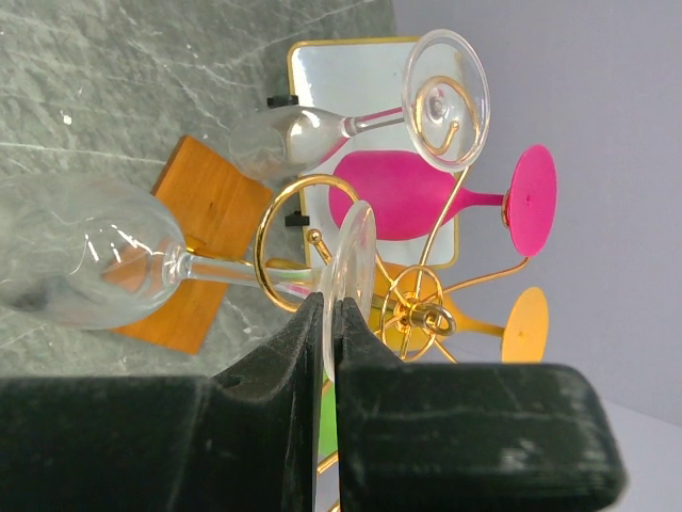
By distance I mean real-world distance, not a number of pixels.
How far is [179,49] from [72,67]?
0.343 ft

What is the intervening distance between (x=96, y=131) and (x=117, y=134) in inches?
0.73

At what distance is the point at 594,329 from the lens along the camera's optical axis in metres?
0.60

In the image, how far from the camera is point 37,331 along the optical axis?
0.38 m

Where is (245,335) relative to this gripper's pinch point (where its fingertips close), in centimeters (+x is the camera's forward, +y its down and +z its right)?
(38.6, 8.9, -12.9)

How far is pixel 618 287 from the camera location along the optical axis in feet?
1.81

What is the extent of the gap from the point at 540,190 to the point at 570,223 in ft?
1.07

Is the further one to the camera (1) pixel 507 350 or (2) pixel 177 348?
(2) pixel 177 348

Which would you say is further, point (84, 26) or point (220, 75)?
point (220, 75)

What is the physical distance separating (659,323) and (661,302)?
3.0 centimetres

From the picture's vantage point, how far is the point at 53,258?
6.37 inches

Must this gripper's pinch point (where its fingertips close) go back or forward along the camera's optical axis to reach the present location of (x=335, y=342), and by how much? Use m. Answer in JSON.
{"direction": "back", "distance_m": 0.051}

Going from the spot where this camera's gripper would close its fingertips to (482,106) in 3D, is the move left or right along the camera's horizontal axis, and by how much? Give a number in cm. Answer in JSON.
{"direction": "right", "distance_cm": 7.8}

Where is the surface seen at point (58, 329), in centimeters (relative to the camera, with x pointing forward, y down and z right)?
(39.5, 7.2, -27.7)

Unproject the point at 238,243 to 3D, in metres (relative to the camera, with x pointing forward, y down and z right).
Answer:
(0.491, -0.011, -0.130)

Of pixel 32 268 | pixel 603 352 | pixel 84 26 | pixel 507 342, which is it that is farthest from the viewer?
pixel 603 352

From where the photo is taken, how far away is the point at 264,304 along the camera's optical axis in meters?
0.55

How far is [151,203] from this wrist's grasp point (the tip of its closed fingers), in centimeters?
10.5

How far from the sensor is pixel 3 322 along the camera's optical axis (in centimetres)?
36.6

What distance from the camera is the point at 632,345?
564 millimetres

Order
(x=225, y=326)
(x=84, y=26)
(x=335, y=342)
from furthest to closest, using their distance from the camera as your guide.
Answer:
(x=225, y=326), (x=84, y=26), (x=335, y=342)

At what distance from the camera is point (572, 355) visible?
0.64 metres

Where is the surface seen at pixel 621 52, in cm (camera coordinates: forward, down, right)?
(45.8, -22.1, 30.1)

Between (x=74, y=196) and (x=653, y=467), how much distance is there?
66.1 cm

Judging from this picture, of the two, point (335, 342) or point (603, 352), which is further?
point (603, 352)

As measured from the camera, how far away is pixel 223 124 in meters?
0.48

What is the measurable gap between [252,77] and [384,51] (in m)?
0.16
